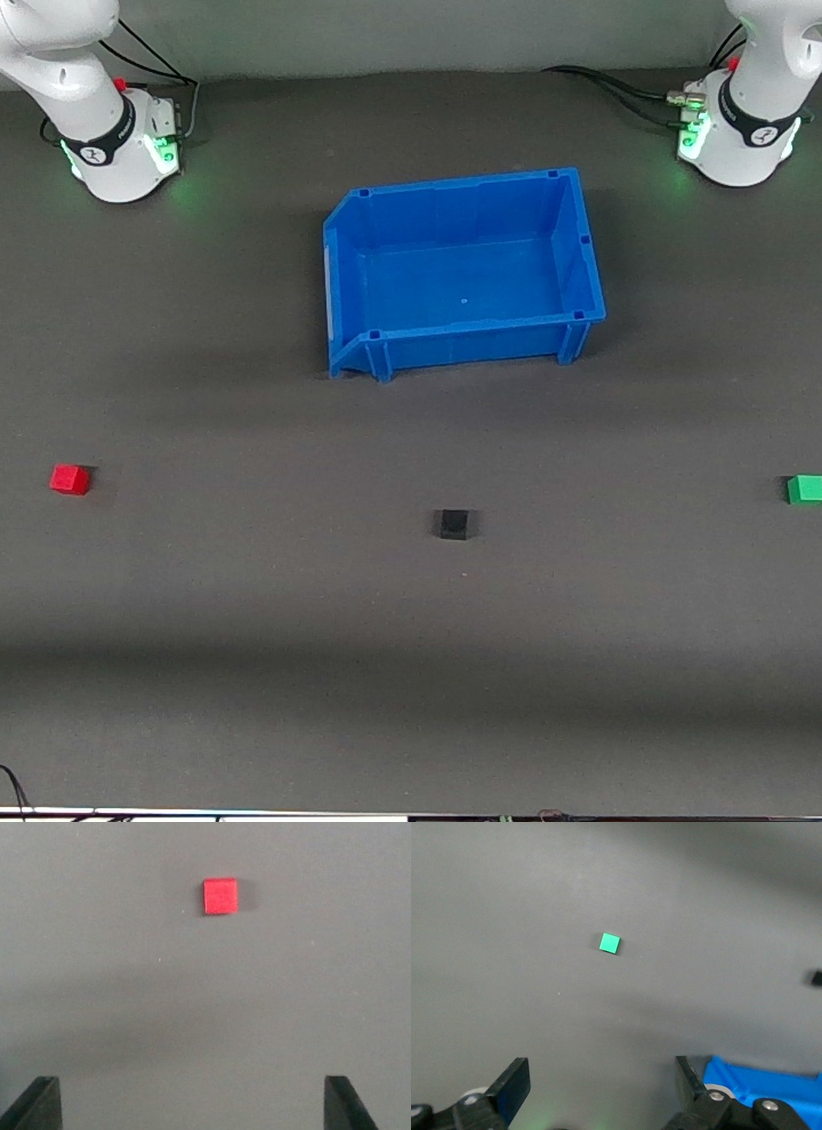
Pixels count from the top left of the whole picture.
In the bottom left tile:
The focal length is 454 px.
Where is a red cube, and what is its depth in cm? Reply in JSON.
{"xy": [220, 896], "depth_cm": 53.2}
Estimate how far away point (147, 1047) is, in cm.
58.5
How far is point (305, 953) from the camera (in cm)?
56.0
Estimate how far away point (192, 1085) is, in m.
0.598
